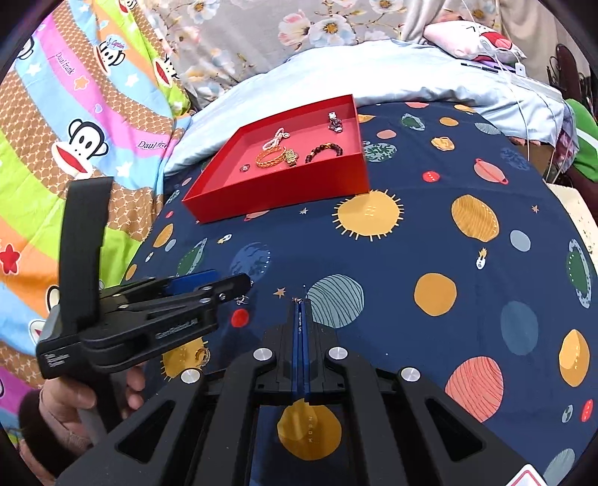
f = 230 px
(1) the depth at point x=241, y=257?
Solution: 0.249 m
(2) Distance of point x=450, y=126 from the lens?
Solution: 0.268 m
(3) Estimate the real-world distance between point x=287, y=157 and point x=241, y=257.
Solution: 0.172 m
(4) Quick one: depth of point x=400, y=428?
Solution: 0.052 m
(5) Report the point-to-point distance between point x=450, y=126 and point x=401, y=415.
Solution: 0.387 m
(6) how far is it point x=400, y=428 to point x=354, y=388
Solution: 0.022 m
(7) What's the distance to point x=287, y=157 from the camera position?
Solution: 0.327 m
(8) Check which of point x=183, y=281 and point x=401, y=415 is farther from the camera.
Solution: point x=183, y=281
